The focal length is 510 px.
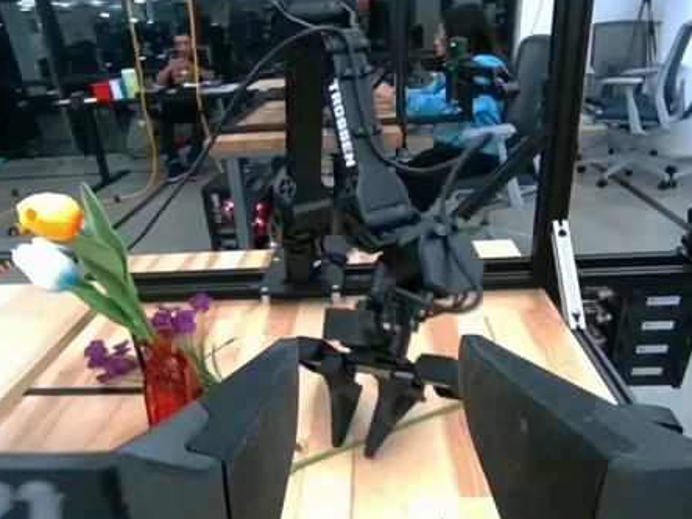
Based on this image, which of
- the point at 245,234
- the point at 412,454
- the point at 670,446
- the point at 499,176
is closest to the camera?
the point at 670,446

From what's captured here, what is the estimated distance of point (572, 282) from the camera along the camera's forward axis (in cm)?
68.5

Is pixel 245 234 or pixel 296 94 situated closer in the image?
pixel 296 94

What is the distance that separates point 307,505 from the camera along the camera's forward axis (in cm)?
43.8

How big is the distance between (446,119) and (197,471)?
213.2cm

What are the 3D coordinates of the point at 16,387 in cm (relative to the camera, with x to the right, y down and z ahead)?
(-25.5, 9.9, 38.0)

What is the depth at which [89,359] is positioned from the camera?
66.3 centimetres

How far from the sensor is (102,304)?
1.464ft

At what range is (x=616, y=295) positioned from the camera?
0.766 m

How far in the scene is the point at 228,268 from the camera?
86.4 centimetres

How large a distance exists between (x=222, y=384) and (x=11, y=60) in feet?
18.895

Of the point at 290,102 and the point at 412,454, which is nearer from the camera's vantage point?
the point at 412,454

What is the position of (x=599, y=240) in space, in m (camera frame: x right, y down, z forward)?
(1.448, -0.106, 2.906)

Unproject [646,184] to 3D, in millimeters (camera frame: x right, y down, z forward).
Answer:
(2228, -555, 3781)

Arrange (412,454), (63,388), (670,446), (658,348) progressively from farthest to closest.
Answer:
(658,348) → (63,388) → (412,454) → (670,446)

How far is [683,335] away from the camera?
0.769 metres

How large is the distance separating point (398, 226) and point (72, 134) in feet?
17.339

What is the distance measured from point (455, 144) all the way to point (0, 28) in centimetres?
455.6

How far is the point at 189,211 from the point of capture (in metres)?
3.809

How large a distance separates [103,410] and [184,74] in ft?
12.869

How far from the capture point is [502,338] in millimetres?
651

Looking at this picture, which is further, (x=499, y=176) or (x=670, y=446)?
(x=499, y=176)

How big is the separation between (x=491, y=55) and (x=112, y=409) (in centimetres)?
188.7
